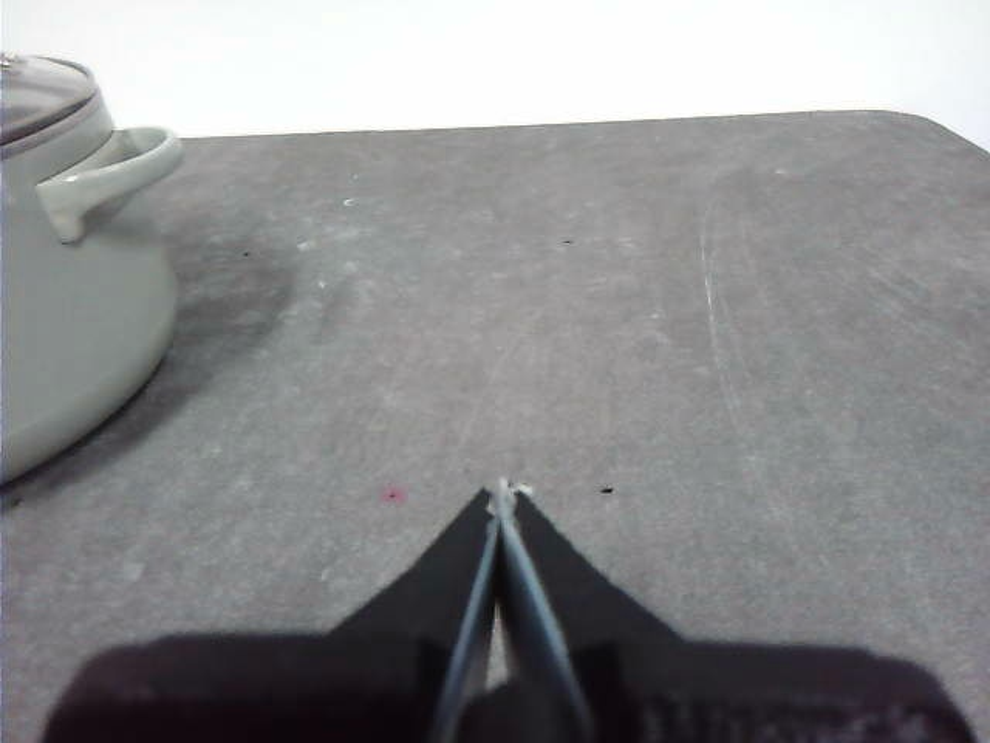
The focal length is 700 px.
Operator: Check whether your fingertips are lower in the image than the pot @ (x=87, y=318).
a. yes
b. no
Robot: a.
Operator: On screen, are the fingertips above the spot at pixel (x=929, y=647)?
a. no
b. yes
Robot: b.
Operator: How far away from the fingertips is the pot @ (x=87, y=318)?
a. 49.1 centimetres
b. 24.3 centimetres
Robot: b.
